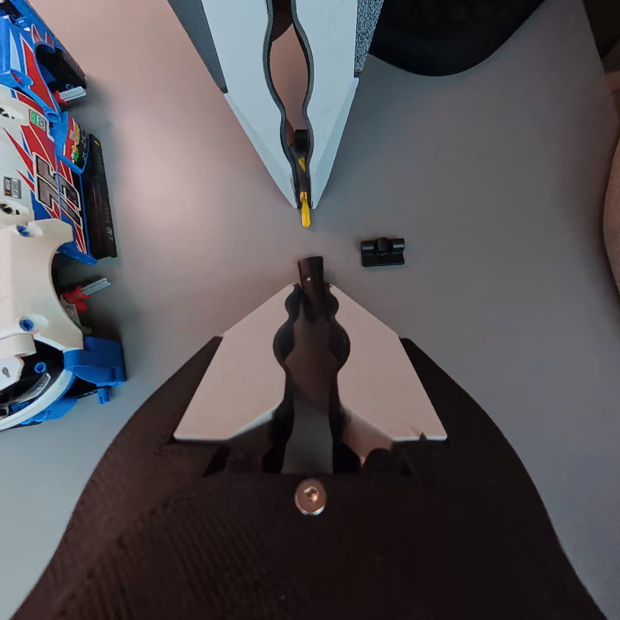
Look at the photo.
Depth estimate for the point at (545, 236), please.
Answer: That's 15.3 centimeters.
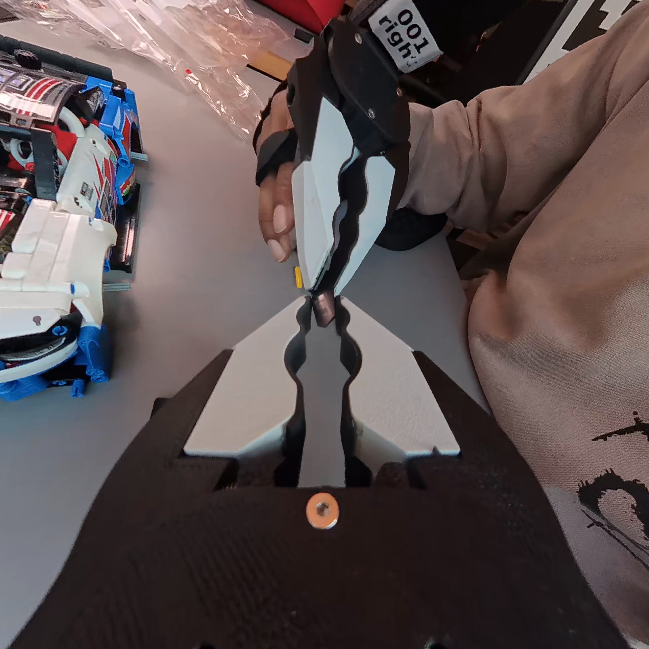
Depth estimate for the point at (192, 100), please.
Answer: That's 35.9 centimeters.
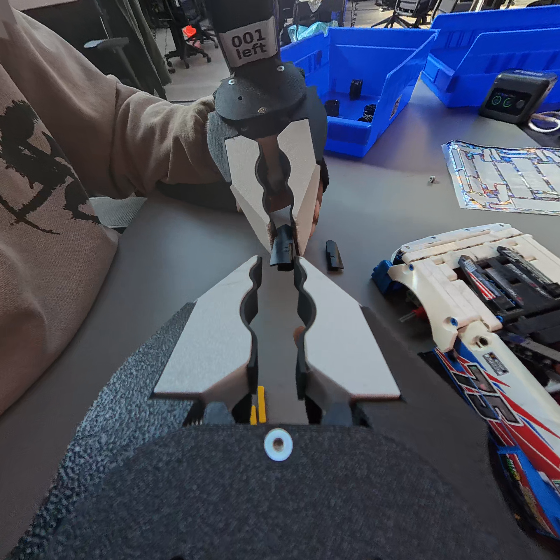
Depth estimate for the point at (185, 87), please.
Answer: That's 295.3 centimeters.
